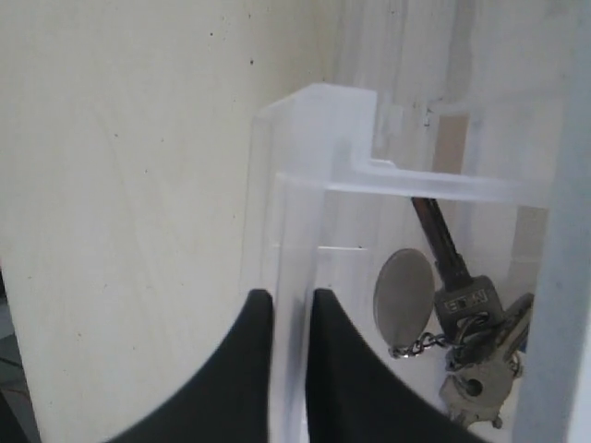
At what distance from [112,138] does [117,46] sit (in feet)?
0.198

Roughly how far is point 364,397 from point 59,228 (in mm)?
287

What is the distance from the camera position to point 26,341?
1.010 feet

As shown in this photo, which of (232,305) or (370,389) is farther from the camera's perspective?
(232,305)

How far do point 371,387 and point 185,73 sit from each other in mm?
278

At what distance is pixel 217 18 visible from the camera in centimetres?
31.1

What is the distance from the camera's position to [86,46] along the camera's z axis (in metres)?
0.297

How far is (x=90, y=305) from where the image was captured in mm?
313

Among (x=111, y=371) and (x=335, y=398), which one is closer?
(x=335, y=398)

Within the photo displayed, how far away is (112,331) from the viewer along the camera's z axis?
317mm

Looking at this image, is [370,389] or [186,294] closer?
[370,389]

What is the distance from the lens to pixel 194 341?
32.8 centimetres

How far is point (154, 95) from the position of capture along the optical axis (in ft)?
1.010

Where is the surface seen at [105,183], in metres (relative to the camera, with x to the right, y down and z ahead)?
(-0.126, -0.013, 0.307)

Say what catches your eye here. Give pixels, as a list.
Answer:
- drawer (309, 176)
- keys (464, 303)

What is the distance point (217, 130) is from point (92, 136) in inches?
3.19

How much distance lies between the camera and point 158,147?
31.1 centimetres

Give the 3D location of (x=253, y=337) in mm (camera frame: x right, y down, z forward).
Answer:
(-8, 27, 91)
